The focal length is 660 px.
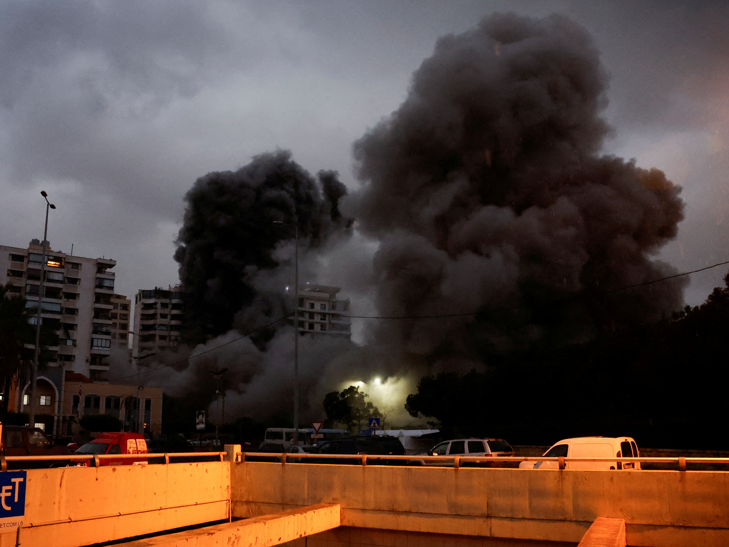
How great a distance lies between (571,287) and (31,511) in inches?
2179

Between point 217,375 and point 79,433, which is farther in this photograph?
point 79,433

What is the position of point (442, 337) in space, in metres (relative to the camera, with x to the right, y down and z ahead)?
(7.13, 5.86, 60.69)

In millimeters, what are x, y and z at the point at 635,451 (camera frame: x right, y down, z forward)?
(5622, 3699, 13862)

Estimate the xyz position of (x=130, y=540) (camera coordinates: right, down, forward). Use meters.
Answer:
(-3.29, 3.75, 9.31)

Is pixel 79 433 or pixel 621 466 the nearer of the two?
pixel 621 466

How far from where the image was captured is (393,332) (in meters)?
65.5

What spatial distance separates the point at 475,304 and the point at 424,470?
49.1m

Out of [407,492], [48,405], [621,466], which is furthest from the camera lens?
[48,405]

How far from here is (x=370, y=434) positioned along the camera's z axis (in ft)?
106

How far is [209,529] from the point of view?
8.44m

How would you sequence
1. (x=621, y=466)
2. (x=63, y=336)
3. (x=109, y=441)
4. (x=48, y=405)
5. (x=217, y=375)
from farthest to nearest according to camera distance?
(x=63, y=336), (x=48, y=405), (x=217, y=375), (x=109, y=441), (x=621, y=466)

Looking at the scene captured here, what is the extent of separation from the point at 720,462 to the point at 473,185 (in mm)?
58622

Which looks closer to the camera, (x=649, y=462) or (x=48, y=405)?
(x=649, y=462)

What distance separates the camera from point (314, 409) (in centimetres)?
7145

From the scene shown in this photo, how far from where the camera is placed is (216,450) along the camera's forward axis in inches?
1428

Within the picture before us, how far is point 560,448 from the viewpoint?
46.0ft

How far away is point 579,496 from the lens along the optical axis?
8.56 meters

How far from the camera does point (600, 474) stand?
8511 millimetres

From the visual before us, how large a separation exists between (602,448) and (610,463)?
0.90 metres

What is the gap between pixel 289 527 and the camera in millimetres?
9256

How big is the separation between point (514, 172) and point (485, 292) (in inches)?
543

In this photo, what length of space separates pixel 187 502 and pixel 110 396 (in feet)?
205
